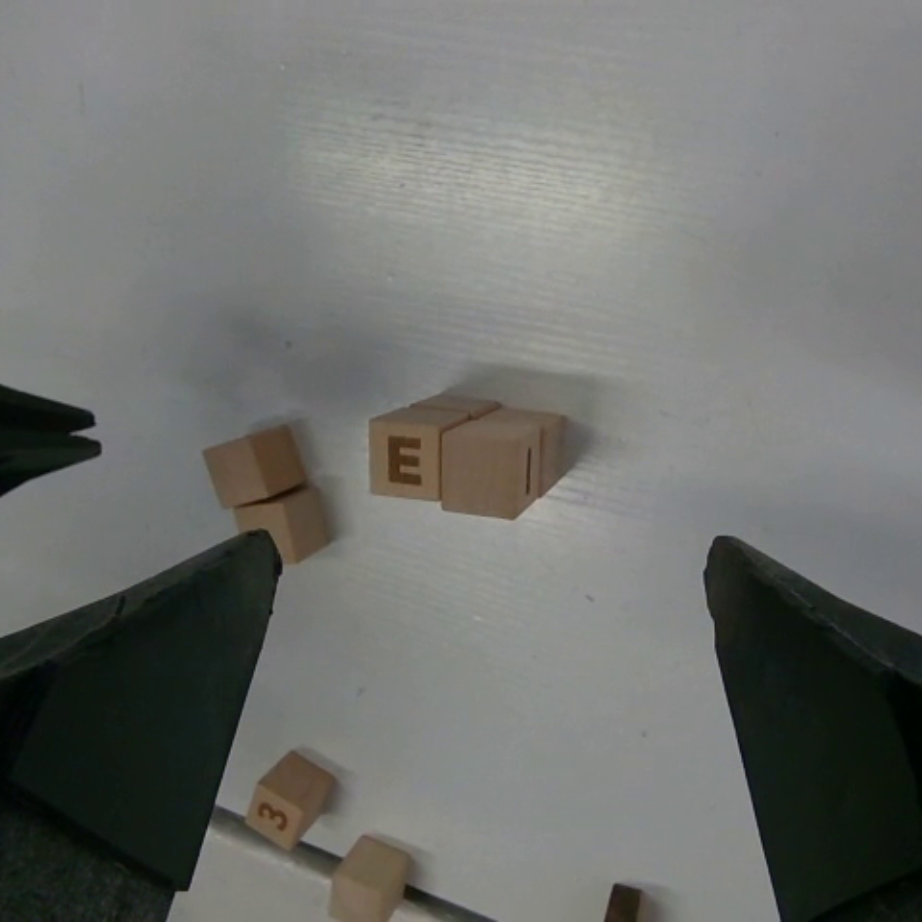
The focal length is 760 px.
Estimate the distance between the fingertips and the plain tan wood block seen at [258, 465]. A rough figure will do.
~23 centimetres
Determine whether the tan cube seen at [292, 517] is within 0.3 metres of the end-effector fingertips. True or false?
true
